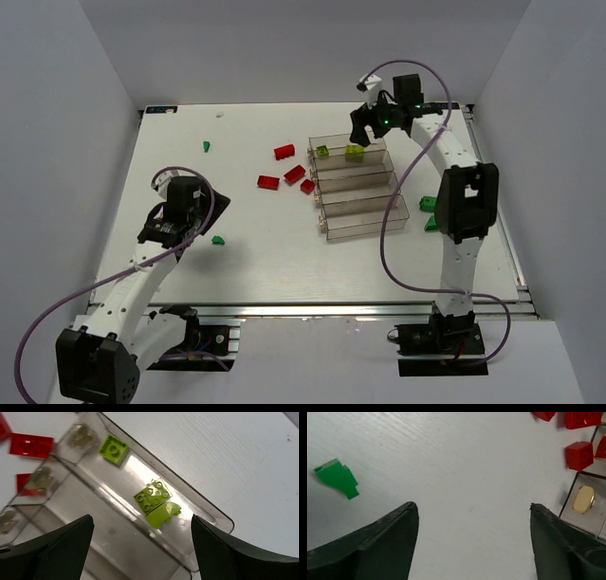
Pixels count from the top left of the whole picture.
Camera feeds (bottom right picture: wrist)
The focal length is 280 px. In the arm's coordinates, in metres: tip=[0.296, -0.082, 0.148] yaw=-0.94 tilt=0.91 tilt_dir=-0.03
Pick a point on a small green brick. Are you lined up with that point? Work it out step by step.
Small green brick: pixel (338, 477)
Where the gripper would land, going straight down: (385, 470)
Offset right in the picture ~ -0.041 m
Offset up in the picture ~ 0.001 m
Picture right, in the arm's axes = (cos(yaw), sin(yaw)) = (cos(-0.94), sin(-0.94)) = (0.590, -0.808)
Picture up, in the arm's axes = (-sin(yaw), cos(yaw)) = (0.808, 0.590)
Move = offset right * picture right + offset up * picture up = -0.041 * (0.590, -0.808) + 0.001 * (0.808, 0.590) = (-0.023, 0.034) m
New position = tip + move = (0.296, -0.082) + (-0.023, 0.034) = (0.273, -0.048) m
Length of the move = sqrt((-0.023)**2 + 0.034**2) = 0.041 m
Lined up (within 0.02 m)? 0.041 >= 0.02, so no
